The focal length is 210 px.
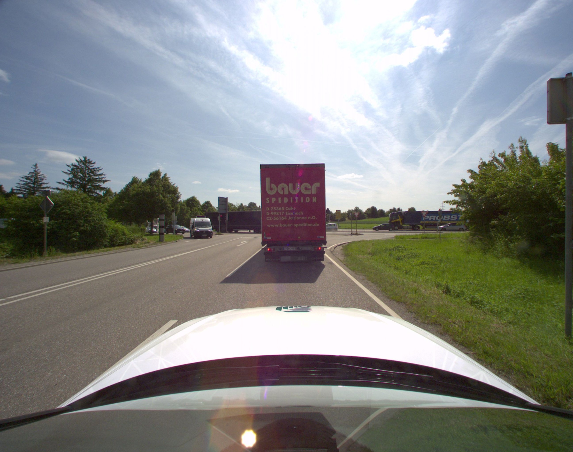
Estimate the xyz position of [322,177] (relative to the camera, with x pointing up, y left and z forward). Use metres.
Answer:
(1.75, -1.20, 8.13)

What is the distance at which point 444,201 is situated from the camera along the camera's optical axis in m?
14.4

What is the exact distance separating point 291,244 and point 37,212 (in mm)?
17921

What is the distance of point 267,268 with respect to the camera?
760 cm

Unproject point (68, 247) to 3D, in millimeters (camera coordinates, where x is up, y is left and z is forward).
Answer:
(-1560, 15394, 14864)

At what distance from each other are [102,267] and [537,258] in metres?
16.2

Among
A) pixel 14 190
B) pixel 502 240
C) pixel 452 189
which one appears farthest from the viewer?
pixel 14 190

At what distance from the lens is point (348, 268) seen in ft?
24.5

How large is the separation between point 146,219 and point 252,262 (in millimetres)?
35363

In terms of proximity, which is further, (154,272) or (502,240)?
(502,240)

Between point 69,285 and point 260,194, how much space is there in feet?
19.9

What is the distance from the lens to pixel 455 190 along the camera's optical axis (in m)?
14.1

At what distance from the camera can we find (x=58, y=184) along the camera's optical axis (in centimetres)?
4638

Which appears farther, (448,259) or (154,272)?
(448,259)

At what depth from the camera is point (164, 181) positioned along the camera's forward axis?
3325 cm

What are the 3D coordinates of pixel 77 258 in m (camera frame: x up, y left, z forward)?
(-1.56, 9.95, 10.00)

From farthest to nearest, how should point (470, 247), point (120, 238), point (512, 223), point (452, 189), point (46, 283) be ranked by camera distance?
point (120, 238) > point (452, 189) > point (470, 247) > point (512, 223) > point (46, 283)

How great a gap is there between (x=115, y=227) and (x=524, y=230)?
27.2 metres

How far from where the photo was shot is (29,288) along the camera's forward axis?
5356 mm

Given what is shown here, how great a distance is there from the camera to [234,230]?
40224mm

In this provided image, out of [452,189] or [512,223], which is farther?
[452,189]

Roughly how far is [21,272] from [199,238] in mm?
16882

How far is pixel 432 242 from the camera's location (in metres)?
16.8
